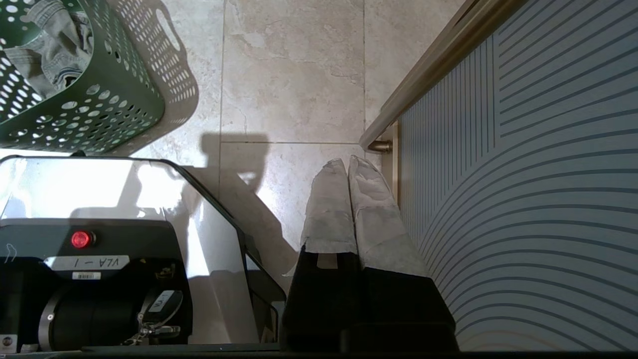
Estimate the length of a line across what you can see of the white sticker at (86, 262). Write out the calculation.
Actual span ≈ 12.0 cm
Edge pixels: (45, 263), (128, 262)
Apparent span = √((128 − 45)² + (263 − 262)²) = 83 px
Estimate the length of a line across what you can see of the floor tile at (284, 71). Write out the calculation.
Actual span ≈ 32.3 cm
Edge pixels: (223, 71), (363, 71)
Apparent span = 363 − 223 = 140 px
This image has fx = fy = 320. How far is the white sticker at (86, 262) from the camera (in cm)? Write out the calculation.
Depth = focal length × actual span ÷ apparent span = 320 × 12.0 ÷ 83 = 46.3 cm
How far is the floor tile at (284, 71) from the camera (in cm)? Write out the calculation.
Depth = focal length × actual span ÷ apparent span = 320 × 32.3 ÷ 140 = 73.8 cm
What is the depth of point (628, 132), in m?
0.179
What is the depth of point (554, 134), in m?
0.233
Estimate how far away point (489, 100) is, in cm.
31.6
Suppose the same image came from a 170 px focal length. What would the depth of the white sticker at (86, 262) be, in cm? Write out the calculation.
Depth = focal length × actual span ÷ apparent span = 170 × 12.0 ÷ 83 = 24.6 cm
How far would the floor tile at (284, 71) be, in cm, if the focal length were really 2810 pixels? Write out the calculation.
Depth = focal length × actual span ÷ apparent span = 2810 × 32.3 ÷ 140 = 648.3 cm
